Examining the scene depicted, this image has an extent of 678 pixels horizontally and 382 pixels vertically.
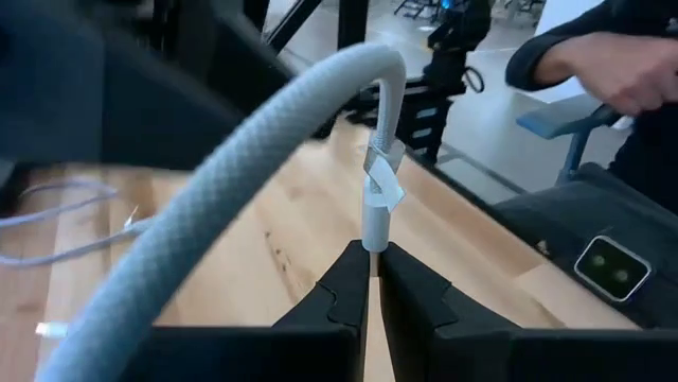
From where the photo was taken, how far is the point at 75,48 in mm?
67

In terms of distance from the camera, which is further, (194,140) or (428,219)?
(428,219)

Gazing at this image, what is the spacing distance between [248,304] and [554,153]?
233.7 cm

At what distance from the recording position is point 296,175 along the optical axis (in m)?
0.426

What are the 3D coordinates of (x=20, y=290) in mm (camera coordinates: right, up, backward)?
(-253, -76, -269)

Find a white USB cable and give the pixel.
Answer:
(265, 138)

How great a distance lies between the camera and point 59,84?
0.235 ft

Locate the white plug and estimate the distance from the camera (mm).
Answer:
(373, 243), 96 mm

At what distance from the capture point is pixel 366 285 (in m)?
0.073

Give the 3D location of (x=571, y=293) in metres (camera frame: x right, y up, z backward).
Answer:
(0.200, -0.087, -0.295)

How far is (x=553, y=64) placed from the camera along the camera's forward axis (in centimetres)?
46.2

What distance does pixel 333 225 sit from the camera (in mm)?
353

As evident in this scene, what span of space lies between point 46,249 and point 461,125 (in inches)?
95.78

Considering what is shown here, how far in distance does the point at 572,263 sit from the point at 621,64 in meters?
0.247

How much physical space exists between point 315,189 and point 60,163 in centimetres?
32.6

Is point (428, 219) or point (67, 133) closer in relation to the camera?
point (67, 133)

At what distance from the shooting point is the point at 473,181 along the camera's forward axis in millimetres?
1835

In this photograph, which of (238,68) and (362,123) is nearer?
(238,68)

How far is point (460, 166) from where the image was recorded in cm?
196.8
